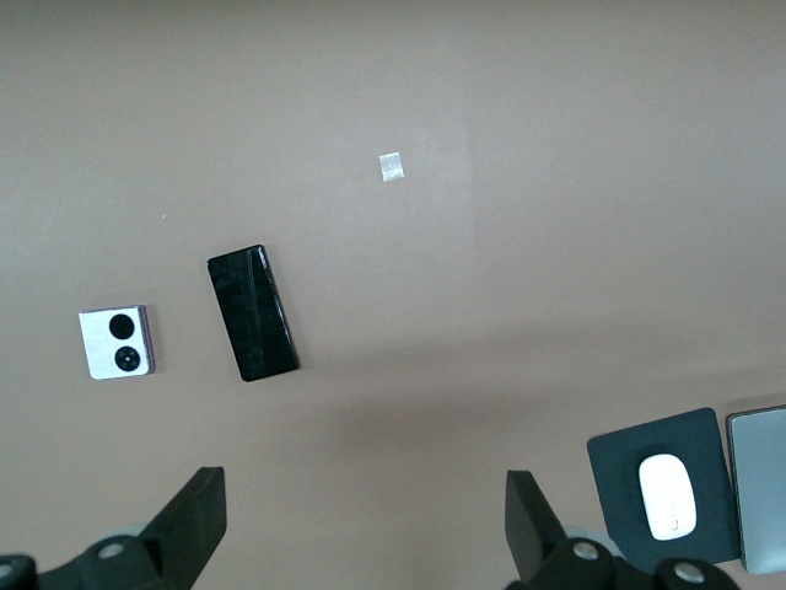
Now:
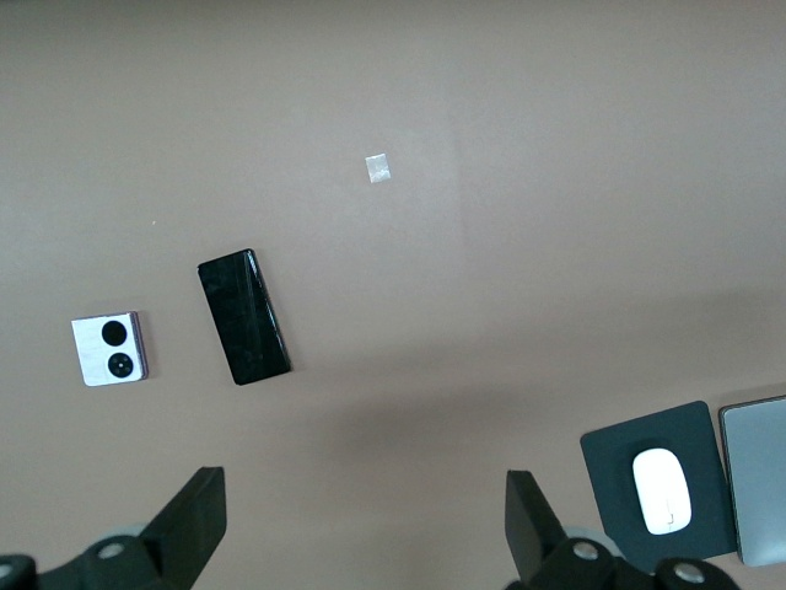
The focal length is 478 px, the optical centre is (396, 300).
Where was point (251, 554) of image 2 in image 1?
[254, 551]
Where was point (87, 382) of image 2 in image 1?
[93, 375]
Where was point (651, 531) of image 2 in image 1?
[655, 536]
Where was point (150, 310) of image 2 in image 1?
[158, 304]
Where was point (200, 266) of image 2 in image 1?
[210, 261]
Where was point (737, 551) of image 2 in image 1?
[741, 558]
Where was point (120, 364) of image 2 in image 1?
[127, 358]
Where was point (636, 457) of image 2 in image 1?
[643, 462]
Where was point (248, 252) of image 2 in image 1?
[259, 248]
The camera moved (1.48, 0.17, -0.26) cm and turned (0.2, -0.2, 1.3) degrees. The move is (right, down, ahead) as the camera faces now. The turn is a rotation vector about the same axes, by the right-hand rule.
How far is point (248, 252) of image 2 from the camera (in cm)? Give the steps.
In image 1: (259, 248)
Lens distortion: small
Corrected for the turn = (259, 248) rotated by (-0.2, 0.2, -1.3) degrees = (260, 253)
Disparity in x = 260 − 248 = 12 px
Pixels from centre = 260 − 396 = -136 px
Depth = (focal length × move right − pixels from centre × move ahead) ÷ disparity = (478 × 1.48 − (-136) × (-0.26)) ÷ 12 = (707.44 − 35.36) ÷ 12 = 672.08 ÷ 12 = 56.0 cm
